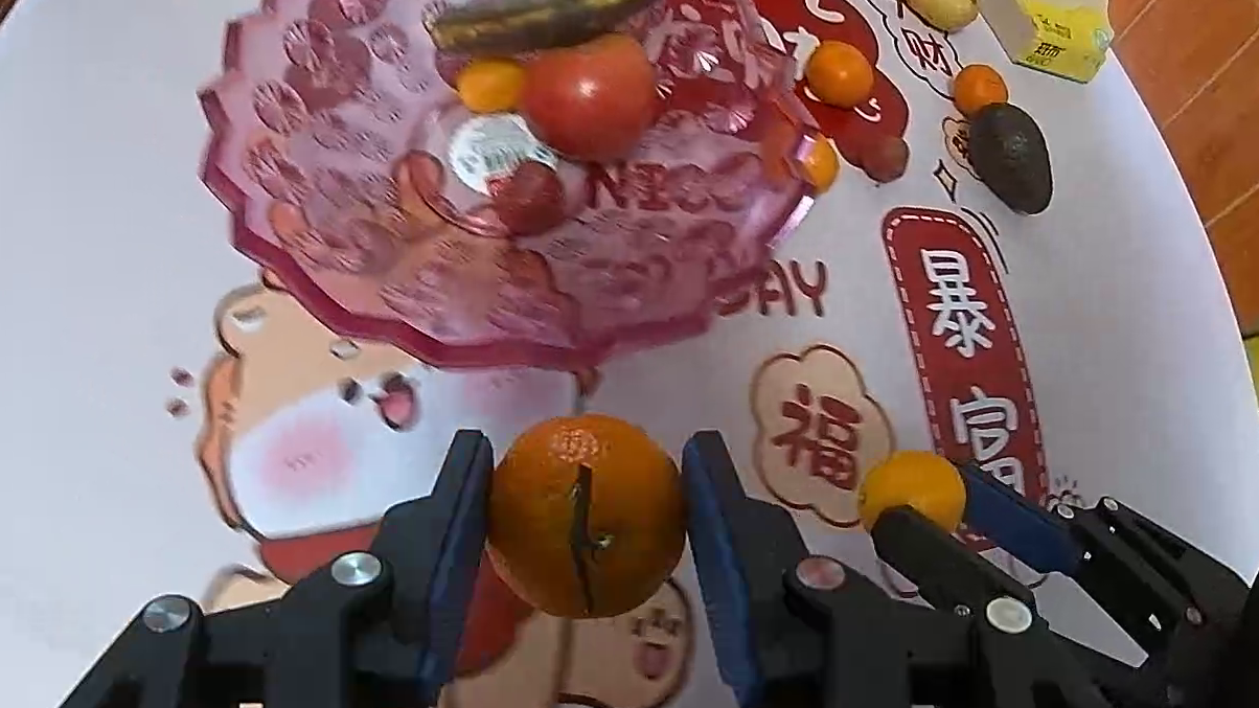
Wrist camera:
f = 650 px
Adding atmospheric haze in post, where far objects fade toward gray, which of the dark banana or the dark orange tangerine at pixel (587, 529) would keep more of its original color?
the dark orange tangerine
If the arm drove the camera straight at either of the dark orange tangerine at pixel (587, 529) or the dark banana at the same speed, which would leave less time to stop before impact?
the dark orange tangerine
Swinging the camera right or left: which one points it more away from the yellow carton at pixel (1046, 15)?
left
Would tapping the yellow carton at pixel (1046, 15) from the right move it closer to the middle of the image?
yes
